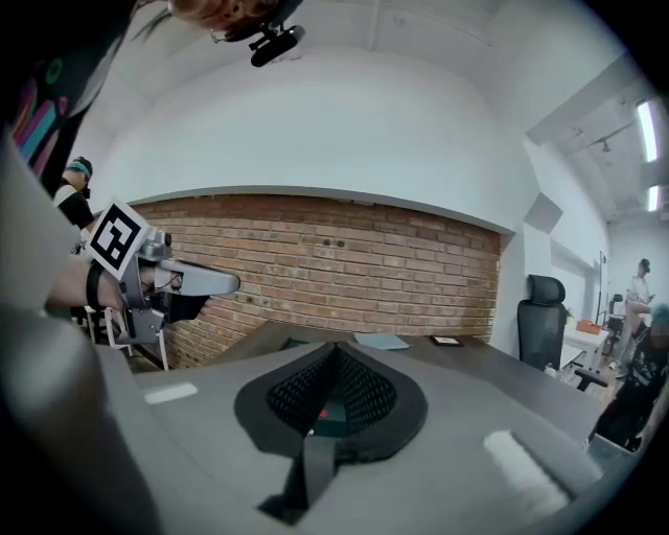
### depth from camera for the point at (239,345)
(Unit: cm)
48.0 cm

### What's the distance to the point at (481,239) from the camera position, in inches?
29.6 in

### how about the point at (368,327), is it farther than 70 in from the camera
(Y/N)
N

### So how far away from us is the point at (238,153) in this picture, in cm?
67.4 cm

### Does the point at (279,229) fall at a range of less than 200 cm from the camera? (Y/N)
Y

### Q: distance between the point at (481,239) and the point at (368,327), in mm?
854 mm

